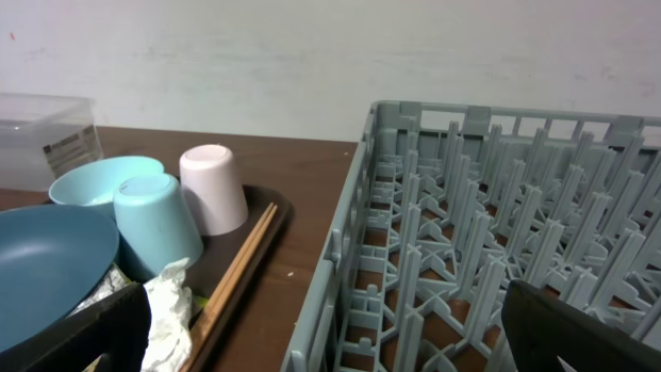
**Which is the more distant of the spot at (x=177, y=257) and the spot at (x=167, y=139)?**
the spot at (x=167, y=139)

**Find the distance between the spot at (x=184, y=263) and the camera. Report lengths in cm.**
29.2 cm

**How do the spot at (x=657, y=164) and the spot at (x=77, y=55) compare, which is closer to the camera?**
the spot at (x=657, y=164)

